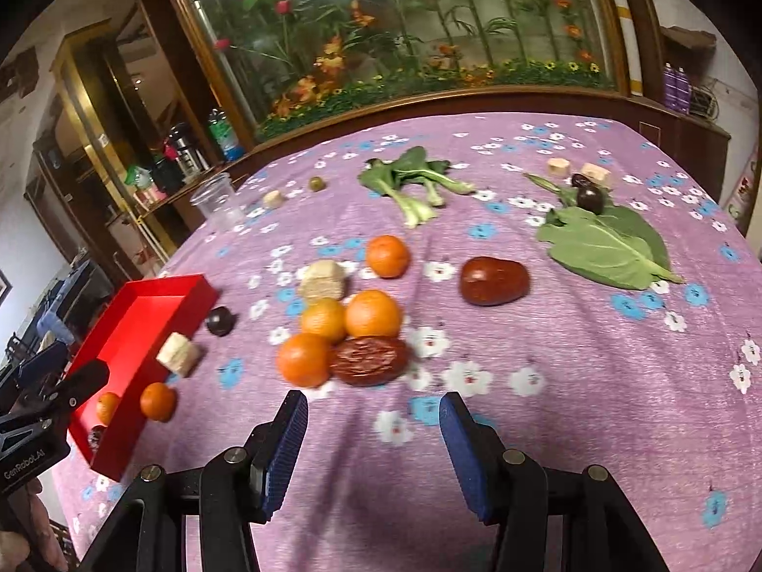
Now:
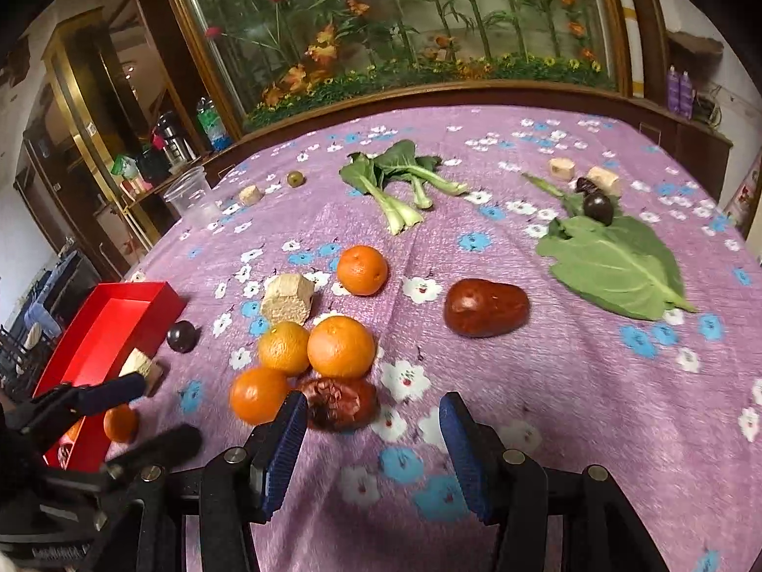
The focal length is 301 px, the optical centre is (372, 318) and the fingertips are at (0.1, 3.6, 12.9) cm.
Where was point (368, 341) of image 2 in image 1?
[396, 310]
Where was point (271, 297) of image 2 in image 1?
[310, 278]
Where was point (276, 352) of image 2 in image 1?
[318, 320]
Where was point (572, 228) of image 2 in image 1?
[566, 217]
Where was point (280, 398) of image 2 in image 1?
[322, 358]
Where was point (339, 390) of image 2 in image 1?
[375, 347]
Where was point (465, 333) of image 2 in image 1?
[477, 302]
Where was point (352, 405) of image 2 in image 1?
[386, 356]
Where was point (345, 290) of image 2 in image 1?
[372, 274]
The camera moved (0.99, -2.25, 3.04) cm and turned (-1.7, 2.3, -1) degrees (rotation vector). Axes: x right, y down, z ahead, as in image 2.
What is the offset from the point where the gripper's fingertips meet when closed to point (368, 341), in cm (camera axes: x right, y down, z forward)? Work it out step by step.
Same point in image 1: (396, 310)
Lens distortion: small
With the camera's turn undone = (396, 310) rotated by (1.7, -2.3, 1) degrees = (384, 301)
Parallax in y = 301 − 341 = -40 px
Pixels from centre = 301 − 318 = -17 px
Depth = (focal length × move down − pixels from centre × move ahead) ÷ parallax = (301 × (-2.25) − (-17) × 3.04) ÷ (-40) = (-677.25 − (-51.68)) ÷ (-40) = -625.57 ÷ (-40) = 15.6 cm
Right of the camera = (x − centre x) × depth ÷ focal length = (368 − 372) × 15.6 ÷ 301 = -0.2 cm
Down from the camera = (y − centre y) × depth ÷ focal length = (341 − 318) × 15.6 ÷ 301 = 1.2 cm
From the fingertips = (right, down, depth) − fingertips = (-0.2, 1.2, 15.6) − (0.1, 3.6, 12.9) = (-0.3, -2.4, 2.7) cm
Between the fingers? no
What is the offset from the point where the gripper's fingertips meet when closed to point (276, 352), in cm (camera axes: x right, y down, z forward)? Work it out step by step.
Same point in image 1: (318, 320)
Lens distortion: small
With the camera's turn undone = (318, 320) rotated by (1.7, -2.3, 1) degrees = (305, 310)
Parallax in y = 310 − 352 = -42 px
Pixels from centre = 310 − 318 = -8 px
Depth = (focal length × move down − pixels from centre × move ahead) ÷ parallax = (301 × (-2.25) − (-8) × 3.04) ÷ (-42) = (-677.25 − (-24.32)) ÷ (-42) = -652.93 ÷ (-42) = 15.5 cm
Right of the camera ≈ -5.1 cm
Down from the camera ≈ 1.8 cm
From the fingertips = (right, down, depth) − fingertips = (-5.1, 1.8, 15.5) − (0.1, 3.6, 12.9) = (-5.2, -1.8, 2.6) cm
Between the fingers? no
